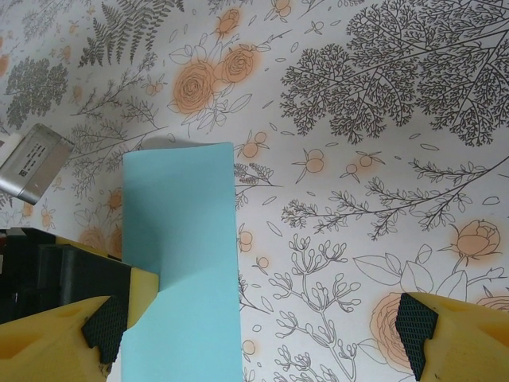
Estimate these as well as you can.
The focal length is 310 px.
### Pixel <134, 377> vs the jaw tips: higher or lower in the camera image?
Lower

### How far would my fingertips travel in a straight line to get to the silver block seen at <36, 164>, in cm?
Around 15.6 cm

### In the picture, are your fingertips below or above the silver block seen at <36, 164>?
Below

